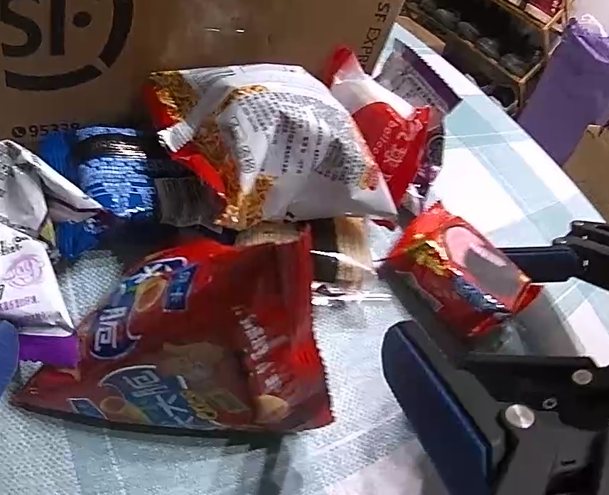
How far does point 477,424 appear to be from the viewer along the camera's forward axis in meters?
0.077

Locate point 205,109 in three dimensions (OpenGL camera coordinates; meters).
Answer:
(-0.047, 0.067, -0.201)

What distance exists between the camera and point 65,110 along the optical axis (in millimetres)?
214

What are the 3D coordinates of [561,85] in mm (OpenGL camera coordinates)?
(1166, 631, -1583)

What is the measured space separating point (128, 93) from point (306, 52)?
11.5 cm

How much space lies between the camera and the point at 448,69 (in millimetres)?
582

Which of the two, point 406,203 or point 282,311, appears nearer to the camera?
point 282,311

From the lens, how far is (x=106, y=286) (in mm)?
201

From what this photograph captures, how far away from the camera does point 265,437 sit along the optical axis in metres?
0.188

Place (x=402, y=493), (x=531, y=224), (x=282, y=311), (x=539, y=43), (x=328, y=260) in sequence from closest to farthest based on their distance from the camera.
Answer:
(x=282, y=311) → (x=402, y=493) → (x=328, y=260) → (x=531, y=224) → (x=539, y=43)

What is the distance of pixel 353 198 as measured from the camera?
224 millimetres

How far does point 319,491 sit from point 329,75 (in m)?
0.248

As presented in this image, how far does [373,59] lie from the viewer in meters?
0.294

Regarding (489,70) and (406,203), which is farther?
(489,70)

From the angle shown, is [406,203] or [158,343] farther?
[406,203]

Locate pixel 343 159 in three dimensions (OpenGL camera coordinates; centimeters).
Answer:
(2.0, 4.2, -21.1)

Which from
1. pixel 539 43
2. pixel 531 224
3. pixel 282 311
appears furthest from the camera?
pixel 539 43

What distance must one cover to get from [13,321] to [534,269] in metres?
0.296

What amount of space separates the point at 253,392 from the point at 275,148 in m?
0.103

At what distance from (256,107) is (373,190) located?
76 mm

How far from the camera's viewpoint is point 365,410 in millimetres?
214

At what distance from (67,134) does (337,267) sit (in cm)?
17.2

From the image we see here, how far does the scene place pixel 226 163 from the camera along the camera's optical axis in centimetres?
19.0
